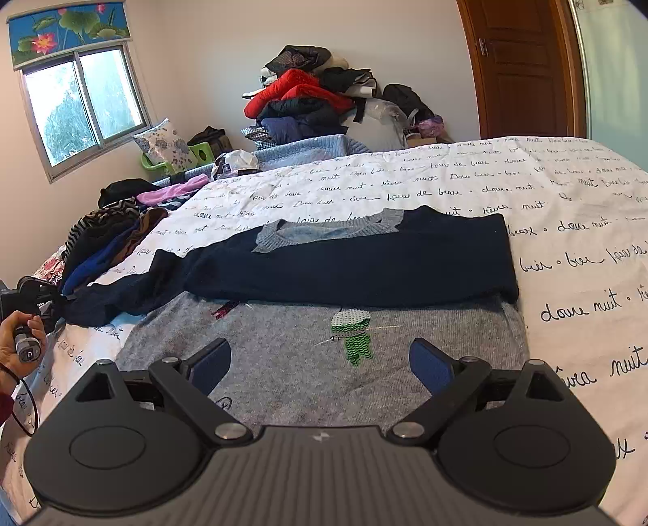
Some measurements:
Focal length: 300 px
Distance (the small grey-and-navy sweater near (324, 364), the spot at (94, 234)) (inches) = 25
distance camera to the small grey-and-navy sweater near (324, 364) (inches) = 9
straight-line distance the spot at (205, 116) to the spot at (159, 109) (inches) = 19
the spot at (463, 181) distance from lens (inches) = 18
